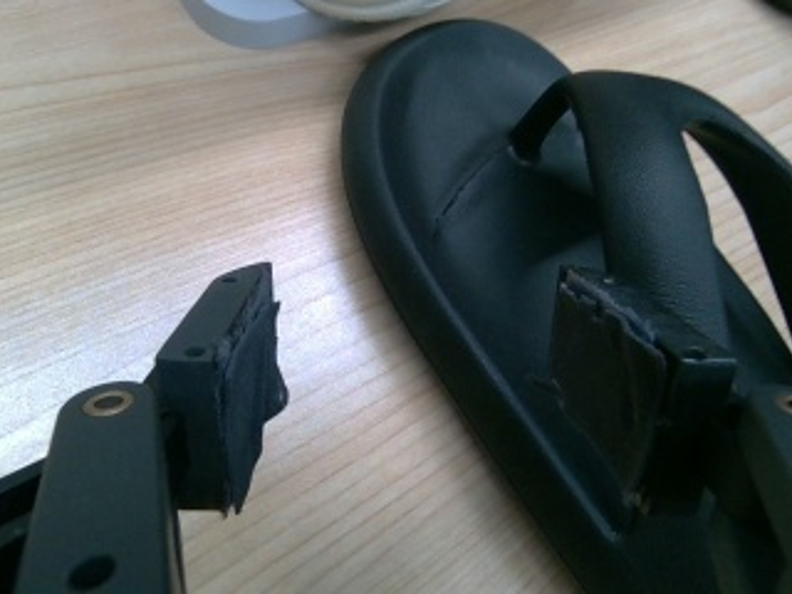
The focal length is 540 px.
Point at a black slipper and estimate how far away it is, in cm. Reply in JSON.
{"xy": [501, 231], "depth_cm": 17.1}
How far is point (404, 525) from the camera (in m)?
0.14
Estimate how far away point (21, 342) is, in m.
0.14
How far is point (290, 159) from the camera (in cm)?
17.8
